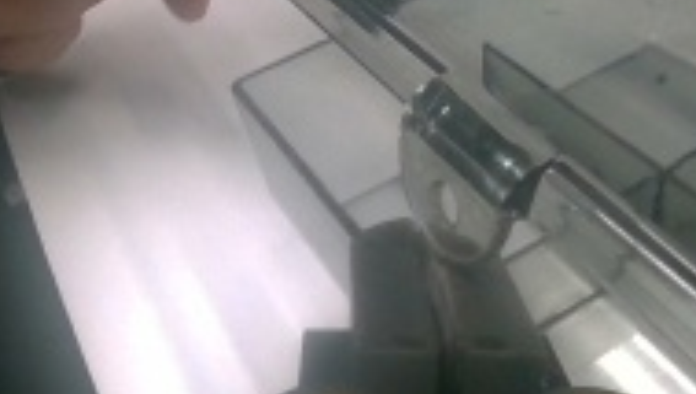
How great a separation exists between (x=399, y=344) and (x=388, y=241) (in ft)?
0.09

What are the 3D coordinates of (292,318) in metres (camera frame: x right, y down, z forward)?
(-0.012, 0.027, 0.176)

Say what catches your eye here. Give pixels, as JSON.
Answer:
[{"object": "small latch", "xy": [462, 182]}]

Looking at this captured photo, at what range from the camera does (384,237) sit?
0.11m

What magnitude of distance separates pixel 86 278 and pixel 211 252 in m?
0.03

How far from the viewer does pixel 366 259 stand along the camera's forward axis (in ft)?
0.32

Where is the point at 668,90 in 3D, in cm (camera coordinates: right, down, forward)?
(8.2, -2.7, 20.6)

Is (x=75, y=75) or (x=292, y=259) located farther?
(x=75, y=75)

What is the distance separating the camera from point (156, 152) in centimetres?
23.2

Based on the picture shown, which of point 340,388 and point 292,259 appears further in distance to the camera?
point 292,259

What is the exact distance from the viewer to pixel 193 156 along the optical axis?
227 millimetres

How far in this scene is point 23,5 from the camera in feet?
0.73

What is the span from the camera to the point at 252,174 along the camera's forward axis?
21.6 centimetres

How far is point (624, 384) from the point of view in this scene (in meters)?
0.15

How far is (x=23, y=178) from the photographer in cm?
23.6

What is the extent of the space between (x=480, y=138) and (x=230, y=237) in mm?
120

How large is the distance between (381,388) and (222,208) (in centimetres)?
13.6

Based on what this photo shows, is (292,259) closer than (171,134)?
Yes
